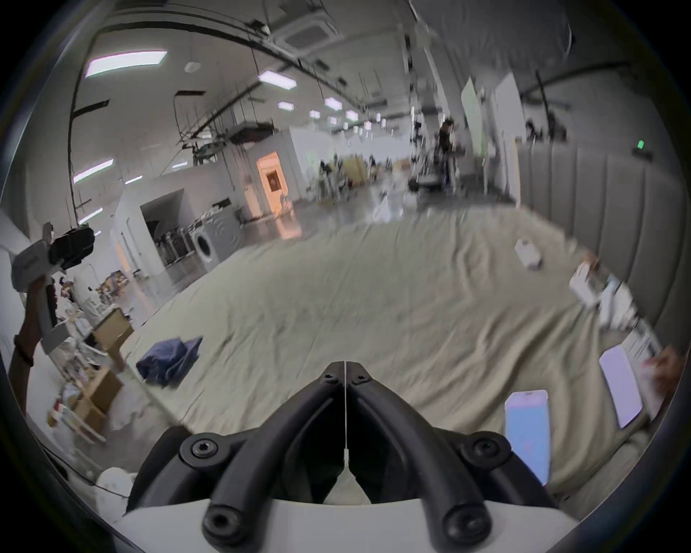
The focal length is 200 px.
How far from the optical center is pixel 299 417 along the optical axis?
0.06 m

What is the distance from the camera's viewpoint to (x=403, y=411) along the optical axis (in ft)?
0.21

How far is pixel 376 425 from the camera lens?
0.208 feet

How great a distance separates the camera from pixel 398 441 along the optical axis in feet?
0.17

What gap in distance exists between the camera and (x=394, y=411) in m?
0.06

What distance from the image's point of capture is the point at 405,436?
5.1 cm

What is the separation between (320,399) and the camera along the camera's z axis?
7.3cm

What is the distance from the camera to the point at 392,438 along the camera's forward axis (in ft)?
0.17
